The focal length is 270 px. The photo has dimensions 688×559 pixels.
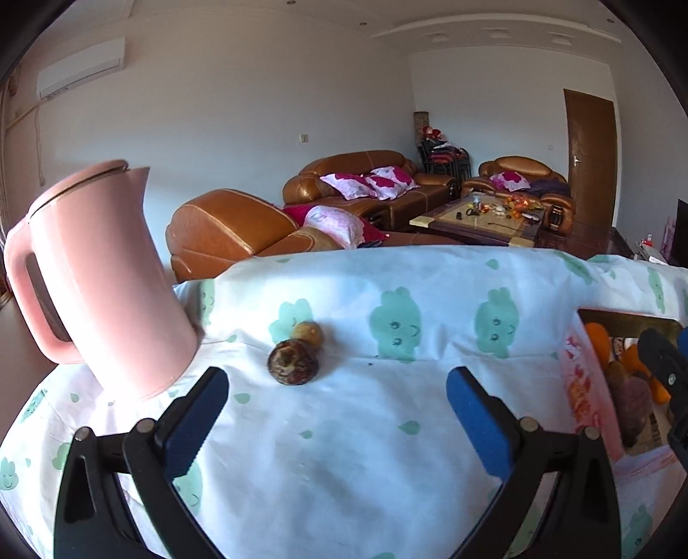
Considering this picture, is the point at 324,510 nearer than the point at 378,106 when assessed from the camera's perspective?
Yes

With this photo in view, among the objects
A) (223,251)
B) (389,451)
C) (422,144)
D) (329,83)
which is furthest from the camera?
(422,144)

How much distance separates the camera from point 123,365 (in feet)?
0.58

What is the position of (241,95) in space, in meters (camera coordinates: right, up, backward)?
(-0.854, 1.797, -1.766)

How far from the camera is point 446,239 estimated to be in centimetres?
138.1

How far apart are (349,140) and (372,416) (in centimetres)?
329.6

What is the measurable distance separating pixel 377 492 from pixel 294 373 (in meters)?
0.11

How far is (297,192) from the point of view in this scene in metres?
2.29

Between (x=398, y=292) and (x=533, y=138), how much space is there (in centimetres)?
433.4

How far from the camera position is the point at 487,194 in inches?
105.22

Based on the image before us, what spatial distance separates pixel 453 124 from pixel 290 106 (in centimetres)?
274.8

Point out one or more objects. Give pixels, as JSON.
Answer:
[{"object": "pink kettle", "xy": [103, 280]}]

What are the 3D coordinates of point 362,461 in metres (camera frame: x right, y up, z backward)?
(0.017, -0.105, -0.140)

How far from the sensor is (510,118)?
2628 millimetres

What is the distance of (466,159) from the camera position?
10.972 ft

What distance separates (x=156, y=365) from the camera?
20.0cm

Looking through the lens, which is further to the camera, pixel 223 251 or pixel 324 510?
pixel 223 251

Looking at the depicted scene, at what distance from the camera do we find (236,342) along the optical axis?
0.25 metres
